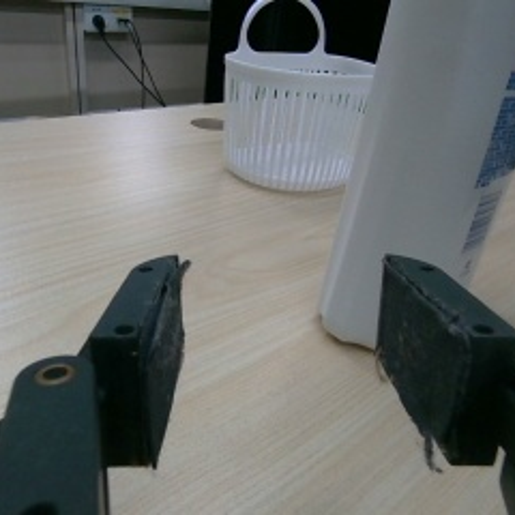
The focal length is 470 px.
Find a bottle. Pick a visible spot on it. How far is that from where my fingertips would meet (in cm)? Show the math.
Where the fingertips would meet: at (284, 288), depth ≈ 11.4 cm
Bottle: at (466, 56), depth ≈ 15.2 cm
Forward = object depth - fingertip depth = 15.2 - 11.4 = 3.8 cm
Right of the fingertips ≈ 6.3 cm
Down from the fingertips ≈ -7.3 cm
Distance = √(forward² + right² + down²) = √(3.8² + 6.3² + (-7.3)²) = 10.4 cm
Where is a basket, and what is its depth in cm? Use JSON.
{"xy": [297, 93], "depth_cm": 34.1}
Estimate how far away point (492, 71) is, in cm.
15.4
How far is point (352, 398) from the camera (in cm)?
20.1
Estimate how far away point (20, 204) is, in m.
0.322
